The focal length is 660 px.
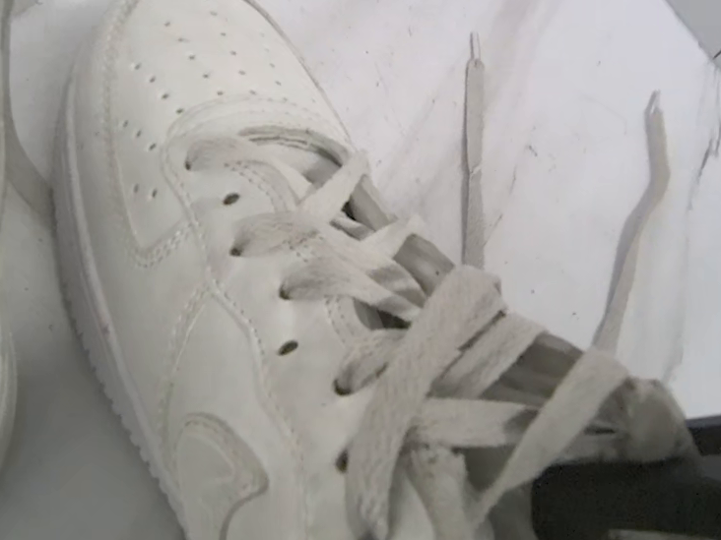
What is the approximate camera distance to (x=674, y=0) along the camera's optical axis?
48.8 centimetres

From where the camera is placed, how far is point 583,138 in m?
0.325

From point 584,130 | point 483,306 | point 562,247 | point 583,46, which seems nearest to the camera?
point 483,306

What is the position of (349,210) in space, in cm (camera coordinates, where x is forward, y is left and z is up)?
(17.6, 0.3, 1.5)

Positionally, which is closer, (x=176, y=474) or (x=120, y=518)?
(x=176, y=474)

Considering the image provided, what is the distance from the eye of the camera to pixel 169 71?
0.181 m

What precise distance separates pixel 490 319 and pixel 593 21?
29.4 centimetres

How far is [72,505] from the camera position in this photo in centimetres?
16.8

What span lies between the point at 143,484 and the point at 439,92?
195 mm

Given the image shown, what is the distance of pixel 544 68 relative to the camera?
1.093ft

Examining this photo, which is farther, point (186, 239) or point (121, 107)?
point (121, 107)

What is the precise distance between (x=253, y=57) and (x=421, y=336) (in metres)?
0.116

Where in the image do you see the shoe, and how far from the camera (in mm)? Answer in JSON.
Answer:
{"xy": [215, 252], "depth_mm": 144}

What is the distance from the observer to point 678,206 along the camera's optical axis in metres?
0.336

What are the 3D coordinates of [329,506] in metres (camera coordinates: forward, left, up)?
(0.097, 0.005, -0.032)

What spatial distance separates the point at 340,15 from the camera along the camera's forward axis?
284 millimetres

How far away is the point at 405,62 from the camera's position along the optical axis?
290mm

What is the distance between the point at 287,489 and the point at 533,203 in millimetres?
214
